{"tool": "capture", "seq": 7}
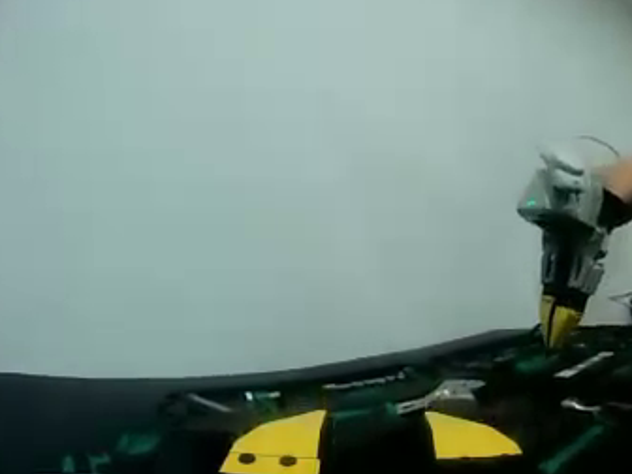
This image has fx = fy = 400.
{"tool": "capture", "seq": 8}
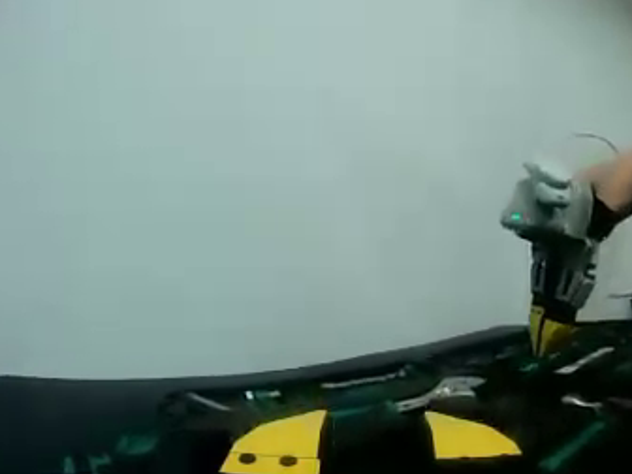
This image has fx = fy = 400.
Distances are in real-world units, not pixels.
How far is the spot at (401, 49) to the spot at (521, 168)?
43.8 centimeters.
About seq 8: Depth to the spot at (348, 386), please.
35.3 centimeters.
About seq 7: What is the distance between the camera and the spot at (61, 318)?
54.5 centimeters.
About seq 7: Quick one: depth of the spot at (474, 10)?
97.5 centimeters.
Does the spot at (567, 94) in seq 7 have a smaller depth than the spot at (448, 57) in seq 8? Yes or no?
No.
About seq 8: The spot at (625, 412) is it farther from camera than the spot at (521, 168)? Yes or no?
No.
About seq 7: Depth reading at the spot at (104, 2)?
62.0 centimeters.
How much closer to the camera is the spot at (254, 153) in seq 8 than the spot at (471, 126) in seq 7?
18.9 centimeters.
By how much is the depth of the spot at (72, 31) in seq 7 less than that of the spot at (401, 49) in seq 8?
25.4 centimeters.
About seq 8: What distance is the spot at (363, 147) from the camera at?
77.8 centimeters.
